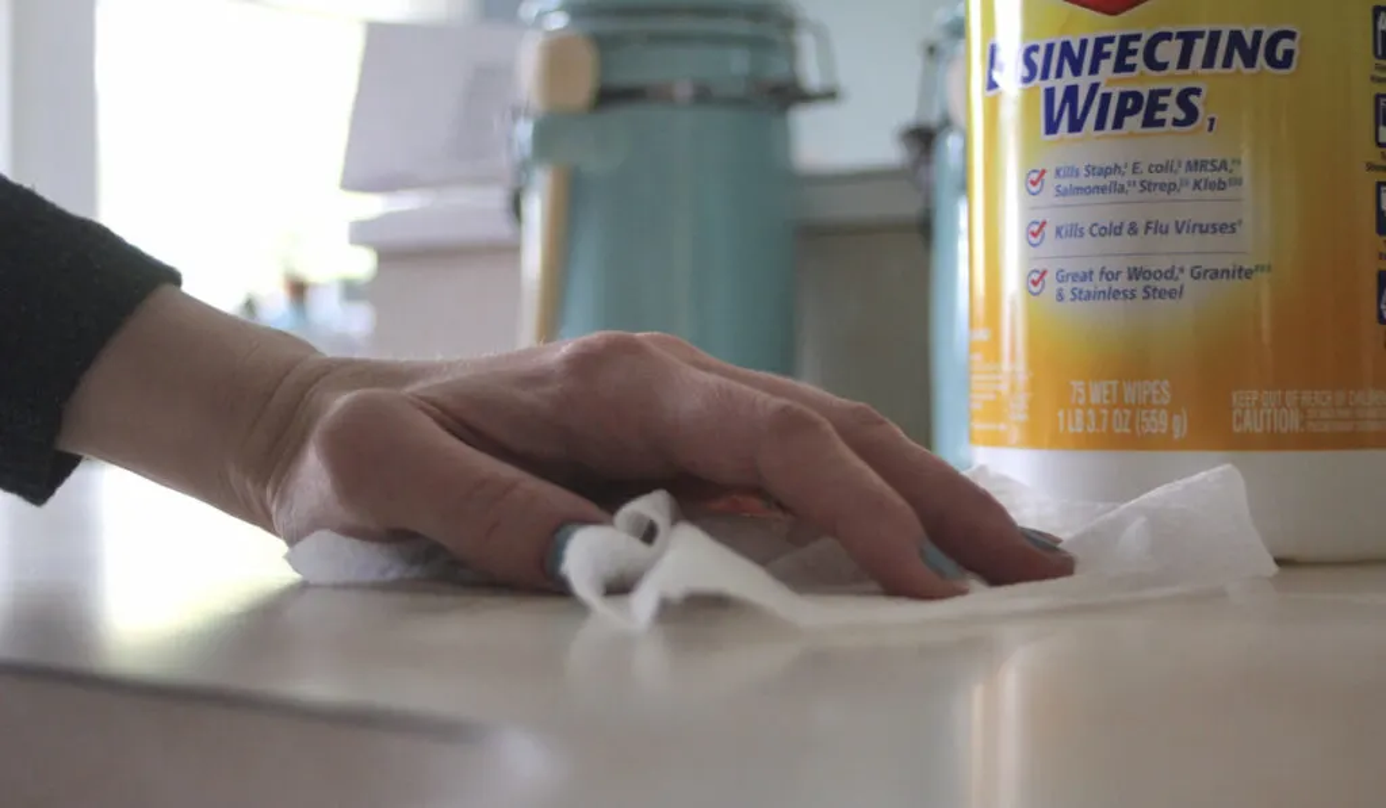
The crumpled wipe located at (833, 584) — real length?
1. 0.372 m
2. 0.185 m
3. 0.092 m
2.
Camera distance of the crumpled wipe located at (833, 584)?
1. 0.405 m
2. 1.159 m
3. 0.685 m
1.
